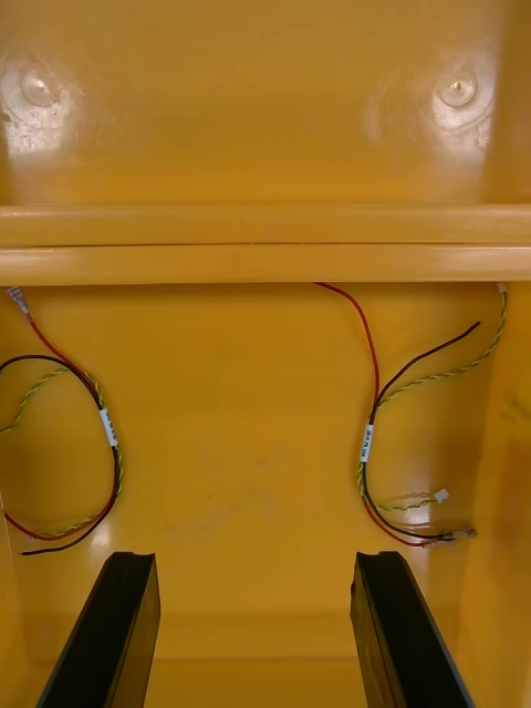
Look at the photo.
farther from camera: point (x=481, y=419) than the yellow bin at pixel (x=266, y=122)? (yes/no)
Yes

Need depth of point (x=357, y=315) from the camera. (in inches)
9.7 inches, roughly.

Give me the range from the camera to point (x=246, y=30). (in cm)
Somewhere near 20.9 centimeters.

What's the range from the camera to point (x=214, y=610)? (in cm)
It's about 29.7 centimeters away.

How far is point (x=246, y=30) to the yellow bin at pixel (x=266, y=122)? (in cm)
Roughly 4.2 centimeters.

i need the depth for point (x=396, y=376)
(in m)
0.255 meters from the camera.

